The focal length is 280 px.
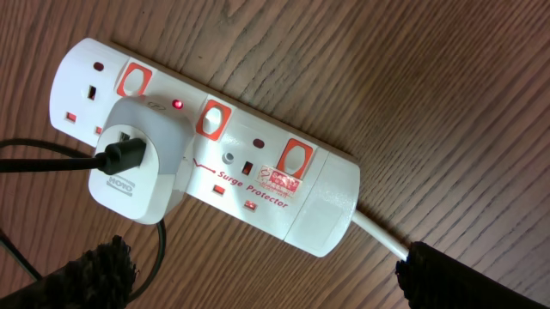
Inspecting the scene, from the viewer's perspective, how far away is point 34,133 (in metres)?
0.22

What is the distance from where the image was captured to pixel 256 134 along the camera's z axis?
0.550 feet

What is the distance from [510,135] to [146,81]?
22.4 centimetres

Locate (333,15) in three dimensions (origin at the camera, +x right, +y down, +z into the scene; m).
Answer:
(0.037, -0.083, 0.166)

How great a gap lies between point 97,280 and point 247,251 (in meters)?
0.15

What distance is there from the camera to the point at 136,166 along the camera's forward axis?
0.14m

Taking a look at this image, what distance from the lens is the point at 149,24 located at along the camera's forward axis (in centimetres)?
18.4

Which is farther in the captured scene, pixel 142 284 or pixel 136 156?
pixel 142 284

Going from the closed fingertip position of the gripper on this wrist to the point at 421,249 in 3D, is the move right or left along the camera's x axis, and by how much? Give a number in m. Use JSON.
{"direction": "right", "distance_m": 0.047}

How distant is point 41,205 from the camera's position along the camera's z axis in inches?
9.40

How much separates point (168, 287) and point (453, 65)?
27.0 centimetres

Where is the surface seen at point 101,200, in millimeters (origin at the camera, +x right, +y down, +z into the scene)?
(-95, 26, 154)

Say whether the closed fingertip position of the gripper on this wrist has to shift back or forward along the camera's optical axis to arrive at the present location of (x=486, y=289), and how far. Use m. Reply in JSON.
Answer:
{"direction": "back", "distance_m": 0.032}

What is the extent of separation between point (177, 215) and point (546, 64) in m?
0.26

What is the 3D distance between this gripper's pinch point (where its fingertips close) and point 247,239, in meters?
0.13

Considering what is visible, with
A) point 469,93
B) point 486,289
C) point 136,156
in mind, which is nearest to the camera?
point 486,289

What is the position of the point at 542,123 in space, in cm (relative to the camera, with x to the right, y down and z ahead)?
(16.0, -1.8, 16.3)

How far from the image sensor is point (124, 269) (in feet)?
0.29

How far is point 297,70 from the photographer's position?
6.96 inches

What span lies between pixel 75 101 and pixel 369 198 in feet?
0.67

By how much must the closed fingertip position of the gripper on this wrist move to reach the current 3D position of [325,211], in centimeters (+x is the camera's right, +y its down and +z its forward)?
(3.2, 0.1, 7.5)

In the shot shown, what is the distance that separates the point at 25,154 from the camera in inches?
8.96

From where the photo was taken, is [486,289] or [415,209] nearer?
[486,289]

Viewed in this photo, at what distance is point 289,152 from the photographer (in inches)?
6.58

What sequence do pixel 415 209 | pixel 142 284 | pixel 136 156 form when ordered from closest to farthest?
pixel 136 156 → pixel 415 209 → pixel 142 284

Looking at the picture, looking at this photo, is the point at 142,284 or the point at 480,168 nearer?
the point at 480,168

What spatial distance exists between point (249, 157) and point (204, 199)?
4.4cm
